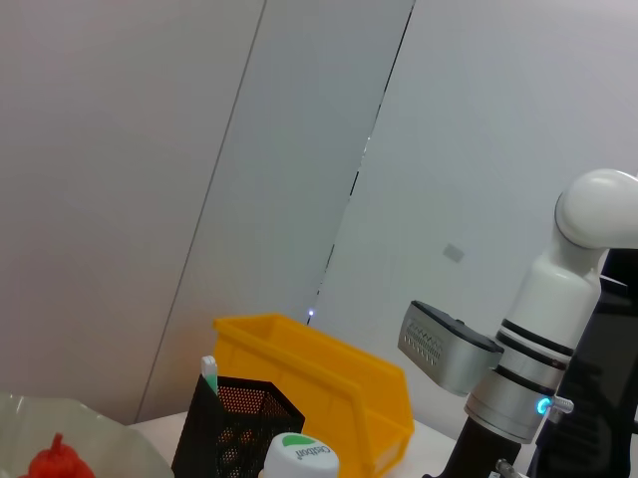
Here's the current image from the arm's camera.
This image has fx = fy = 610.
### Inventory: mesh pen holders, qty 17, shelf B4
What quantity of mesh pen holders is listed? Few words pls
17 pen holders

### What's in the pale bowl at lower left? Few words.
a red, stemmed object

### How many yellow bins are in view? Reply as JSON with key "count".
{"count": 1}

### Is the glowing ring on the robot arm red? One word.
No

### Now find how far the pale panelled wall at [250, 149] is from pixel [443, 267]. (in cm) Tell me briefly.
It comes to 39.8 centimetres.

